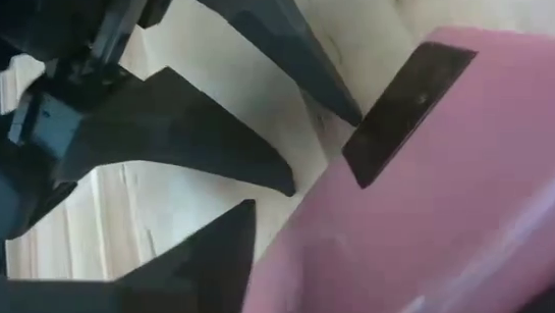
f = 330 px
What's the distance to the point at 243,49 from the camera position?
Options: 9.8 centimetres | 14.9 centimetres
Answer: 14.9 centimetres
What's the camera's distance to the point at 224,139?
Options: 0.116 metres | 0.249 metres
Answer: 0.116 metres
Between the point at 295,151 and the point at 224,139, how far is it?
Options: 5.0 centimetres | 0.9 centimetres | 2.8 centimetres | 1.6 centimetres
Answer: 2.8 centimetres
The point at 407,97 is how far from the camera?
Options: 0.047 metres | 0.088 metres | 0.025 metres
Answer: 0.088 metres
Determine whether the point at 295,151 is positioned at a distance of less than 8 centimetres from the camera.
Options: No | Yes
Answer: No
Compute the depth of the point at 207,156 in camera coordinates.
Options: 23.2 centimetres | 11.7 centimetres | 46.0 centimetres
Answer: 11.7 centimetres
